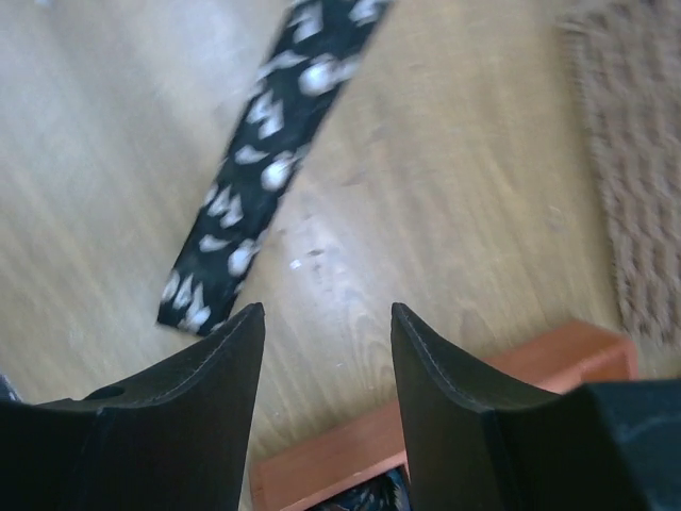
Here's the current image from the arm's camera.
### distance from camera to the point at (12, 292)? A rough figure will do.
21 centimeters

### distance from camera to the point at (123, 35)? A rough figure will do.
21 centimeters

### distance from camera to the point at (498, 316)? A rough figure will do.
30 centimeters

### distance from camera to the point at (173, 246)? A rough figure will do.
23 centimeters

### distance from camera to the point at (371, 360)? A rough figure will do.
28 centimeters

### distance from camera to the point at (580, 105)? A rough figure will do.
29 centimeters

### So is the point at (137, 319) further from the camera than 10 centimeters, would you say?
Yes

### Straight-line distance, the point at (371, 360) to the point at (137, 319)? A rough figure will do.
14 centimeters

